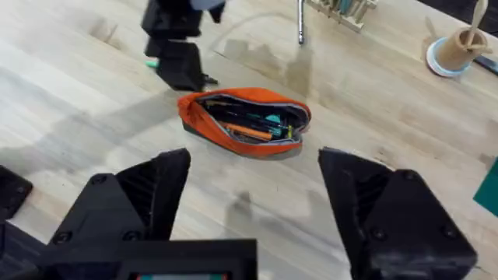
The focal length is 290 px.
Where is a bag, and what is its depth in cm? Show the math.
Location: (245, 120)
Edges: (180, 97), (302, 138)
Span in pixels = √((302 − 180)² + (138 − 97)²) = 129 px
Physical span ≈ 22.1 cm
Distance = focal length × physical span / span in pixels = 290 × 22.1 / 129 = 49.7 cm
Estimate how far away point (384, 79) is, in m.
0.565
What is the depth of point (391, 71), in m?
0.570
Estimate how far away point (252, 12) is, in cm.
59.1
